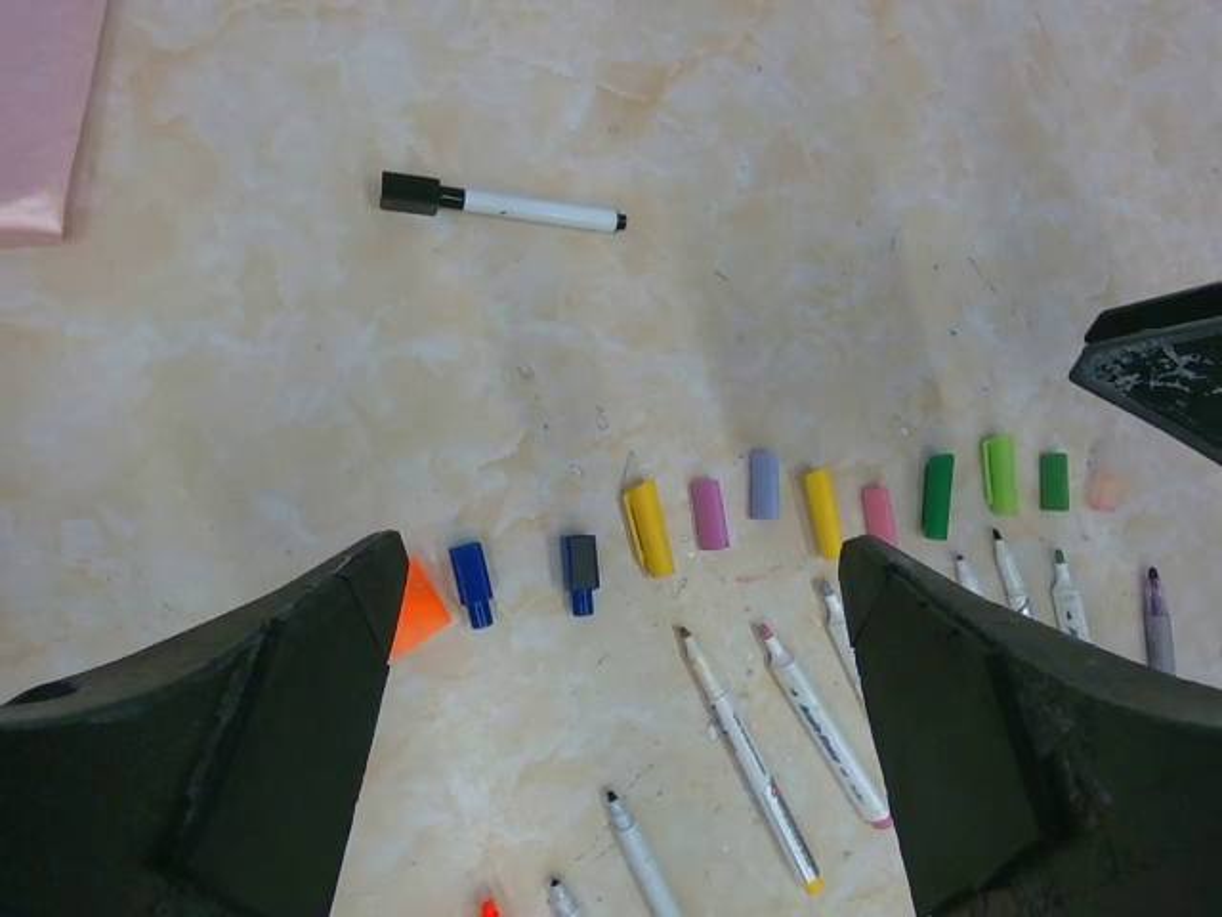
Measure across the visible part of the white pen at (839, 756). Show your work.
Physical size ~ 11.1 cm
Edges: (758, 627), (884, 827)
Size in pixels = sqrt((884 - 758)**2 + (827 - 627)**2) = 236 px
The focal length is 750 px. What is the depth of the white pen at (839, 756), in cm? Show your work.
Depth = focal length * physical size / size in pixels = 750 * 11.1 / 236 = 35.3 cm
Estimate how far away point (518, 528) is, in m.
0.312
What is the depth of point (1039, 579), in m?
0.388
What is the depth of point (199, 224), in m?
0.287
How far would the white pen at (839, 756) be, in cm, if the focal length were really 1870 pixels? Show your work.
Depth = focal length * physical size / size in pixels = 1870 * 11.1 / 236 = 88.0 cm
